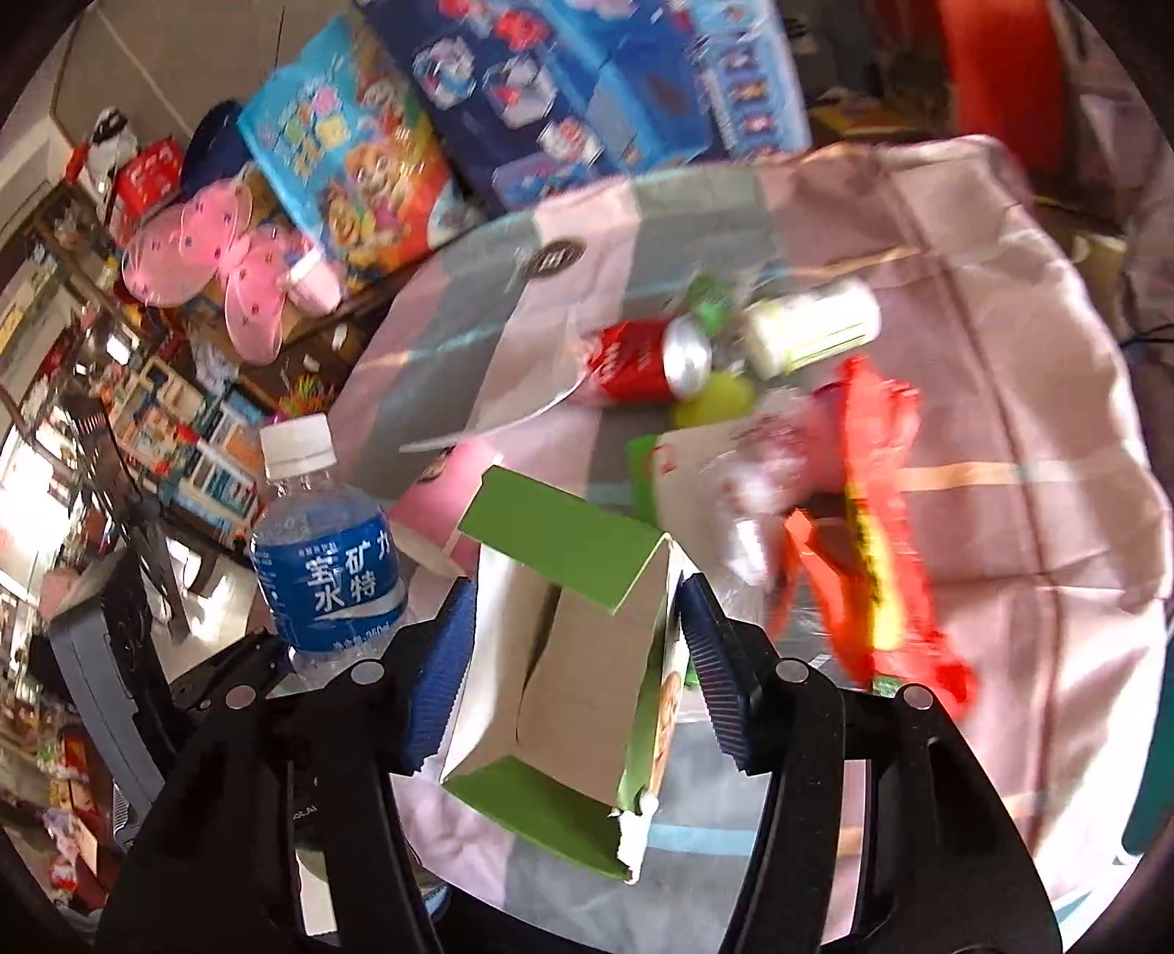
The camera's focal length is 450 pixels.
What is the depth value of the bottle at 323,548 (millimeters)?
145 mm
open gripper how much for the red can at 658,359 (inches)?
2.2 in
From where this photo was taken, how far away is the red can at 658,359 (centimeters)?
26.7 cm
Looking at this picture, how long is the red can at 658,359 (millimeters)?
84 mm
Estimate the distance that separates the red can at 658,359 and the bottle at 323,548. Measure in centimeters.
21.0 cm
